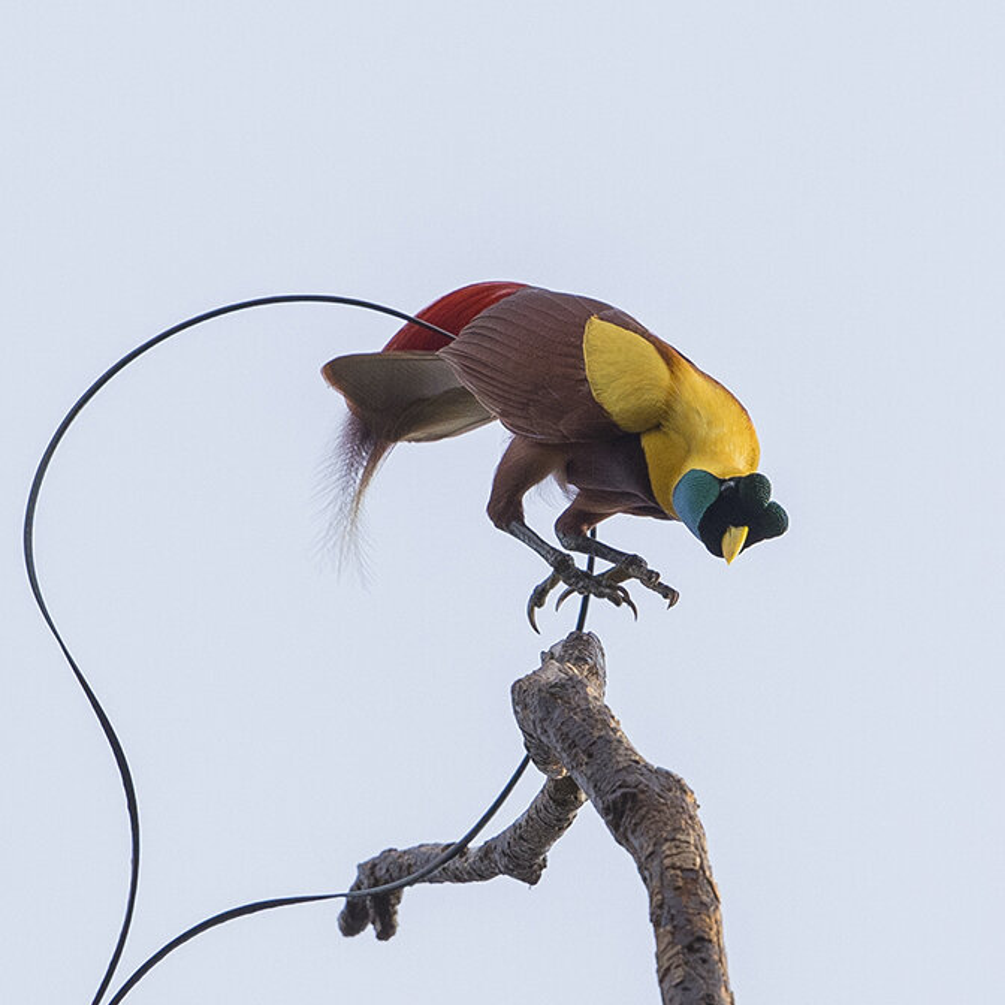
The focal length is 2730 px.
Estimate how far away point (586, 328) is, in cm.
141.8
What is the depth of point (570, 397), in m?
1.409
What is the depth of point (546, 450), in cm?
144.9
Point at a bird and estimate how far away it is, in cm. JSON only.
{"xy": [564, 426], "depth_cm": 141.8}
